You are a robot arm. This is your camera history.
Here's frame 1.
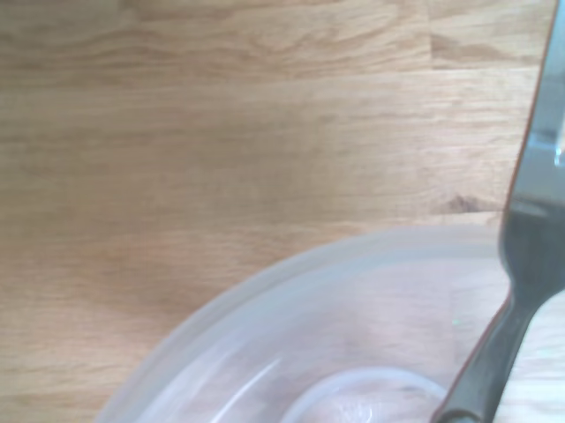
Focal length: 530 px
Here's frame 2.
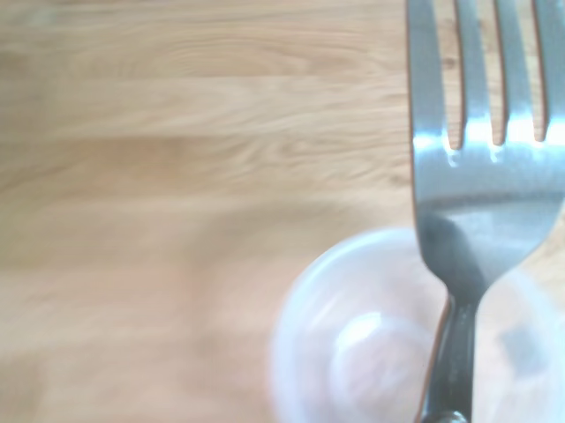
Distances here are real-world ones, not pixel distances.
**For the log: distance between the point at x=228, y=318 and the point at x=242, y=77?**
Close to 20.9 centimetres.

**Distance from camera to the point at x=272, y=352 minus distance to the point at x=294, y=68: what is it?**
That's about -8.9 centimetres.

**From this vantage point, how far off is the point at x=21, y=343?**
Depth: 36.4 centimetres.

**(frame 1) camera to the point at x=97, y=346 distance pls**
It's 18.8 centimetres away.

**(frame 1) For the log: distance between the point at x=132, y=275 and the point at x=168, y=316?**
About 1.9 centimetres apart.

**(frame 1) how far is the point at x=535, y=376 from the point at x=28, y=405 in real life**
I'd say 18.2 centimetres.

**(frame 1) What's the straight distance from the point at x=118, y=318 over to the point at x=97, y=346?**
My estimate is 1.2 centimetres.

